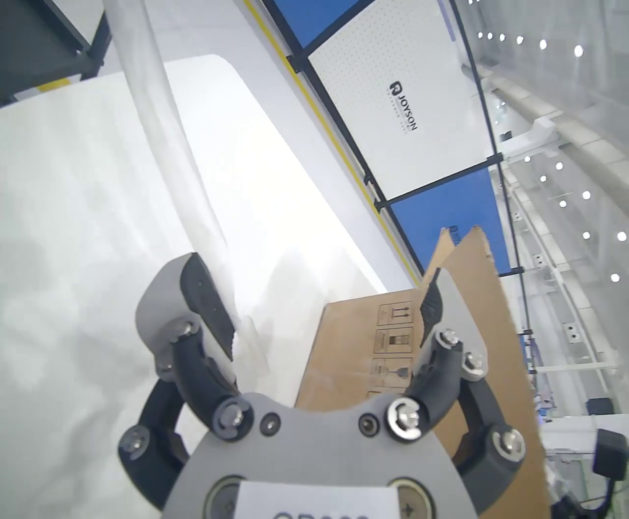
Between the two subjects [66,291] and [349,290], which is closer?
[66,291]

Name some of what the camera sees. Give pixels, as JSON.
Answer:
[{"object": "pale translucent strip", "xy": [169, 147]}]

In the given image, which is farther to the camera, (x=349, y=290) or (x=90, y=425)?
(x=349, y=290)

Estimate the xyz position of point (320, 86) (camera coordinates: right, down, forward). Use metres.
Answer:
(-0.012, -1.407, 1.868)

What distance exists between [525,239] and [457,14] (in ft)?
21.965

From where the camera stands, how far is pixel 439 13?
136.5 centimetres

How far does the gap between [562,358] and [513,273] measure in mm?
4206

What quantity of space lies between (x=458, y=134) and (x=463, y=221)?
0.879 metres

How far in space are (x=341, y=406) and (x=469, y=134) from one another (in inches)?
88.96

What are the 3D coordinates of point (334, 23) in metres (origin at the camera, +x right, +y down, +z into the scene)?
(0.087, -1.662, 1.561)

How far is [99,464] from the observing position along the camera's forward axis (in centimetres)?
15.0

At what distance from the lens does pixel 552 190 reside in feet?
20.389

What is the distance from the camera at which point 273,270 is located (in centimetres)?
33.4

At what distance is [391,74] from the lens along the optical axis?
5.524ft

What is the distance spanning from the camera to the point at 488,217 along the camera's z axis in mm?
2265

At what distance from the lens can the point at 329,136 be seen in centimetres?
201.2

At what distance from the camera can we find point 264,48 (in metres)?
1.553

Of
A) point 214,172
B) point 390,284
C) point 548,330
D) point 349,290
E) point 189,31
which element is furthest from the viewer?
point 548,330
